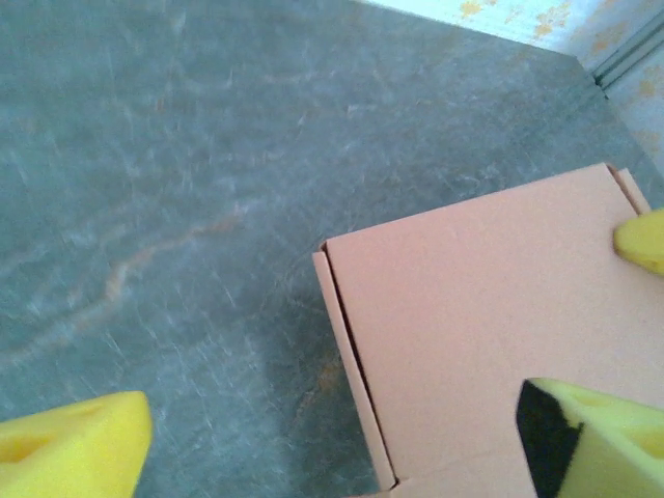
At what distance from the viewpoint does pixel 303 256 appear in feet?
0.790

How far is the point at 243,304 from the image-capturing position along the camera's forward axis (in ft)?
0.695

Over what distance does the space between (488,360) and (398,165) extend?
189 mm

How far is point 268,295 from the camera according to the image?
22.0 cm

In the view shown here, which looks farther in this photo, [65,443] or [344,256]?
[344,256]

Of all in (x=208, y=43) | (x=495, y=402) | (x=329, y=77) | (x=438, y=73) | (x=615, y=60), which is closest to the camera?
(x=495, y=402)

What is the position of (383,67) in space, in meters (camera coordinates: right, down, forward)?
(0.052, -0.167, 0.372)

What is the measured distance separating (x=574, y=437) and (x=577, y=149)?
490 millimetres

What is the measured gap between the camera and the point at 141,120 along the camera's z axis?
0.237m

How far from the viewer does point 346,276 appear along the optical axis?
178 millimetres

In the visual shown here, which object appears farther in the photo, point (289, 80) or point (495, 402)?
point (289, 80)

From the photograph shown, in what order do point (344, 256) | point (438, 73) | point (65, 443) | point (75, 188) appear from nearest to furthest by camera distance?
point (65, 443) → point (344, 256) → point (75, 188) → point (438, 73)

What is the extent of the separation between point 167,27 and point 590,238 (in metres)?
0.291

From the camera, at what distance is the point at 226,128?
10.30 inches

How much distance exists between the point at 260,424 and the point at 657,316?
0.178 metres

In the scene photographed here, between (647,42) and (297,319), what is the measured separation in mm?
717

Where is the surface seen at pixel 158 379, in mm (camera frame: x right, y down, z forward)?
(-74, 57, 179)

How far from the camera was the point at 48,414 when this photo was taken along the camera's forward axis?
0.076 m

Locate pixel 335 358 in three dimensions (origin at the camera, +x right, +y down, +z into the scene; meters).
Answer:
(0.005, 0.058, 0.219)

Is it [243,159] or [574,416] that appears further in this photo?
[243,159]

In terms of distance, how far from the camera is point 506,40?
1.731 feet

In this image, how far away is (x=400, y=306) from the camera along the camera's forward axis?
17.2cm

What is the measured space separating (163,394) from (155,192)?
106 millimetres
